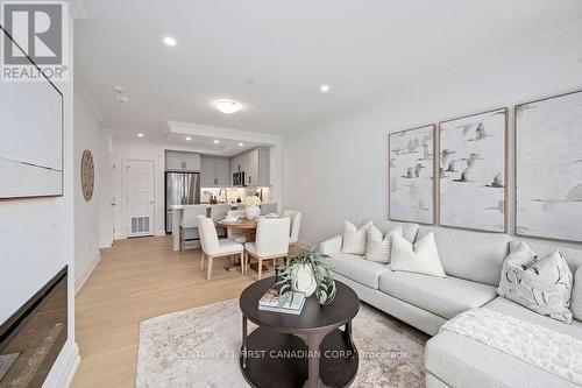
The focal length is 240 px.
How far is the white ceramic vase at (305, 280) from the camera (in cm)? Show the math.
Opposite edges: (305, 264), (305, 296)
True size ~ 23.6 cm
Size in pixels = 296 - 264 = 32 px
Depth = focal length * true size / size in pixels = 240 * 23.6 / 32 = 177.0 cm
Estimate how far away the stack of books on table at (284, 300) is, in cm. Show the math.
Opposite edges: (258, 300), (304, 305)
True size ~ 30.9 cm
Size in pixels = sqrt((304 - 258)**2 + (305 - 300)**2) = 46 px
Depth = focal length * true size / size in pixels = 240 * 30.9 / 46 = 161.2 cm
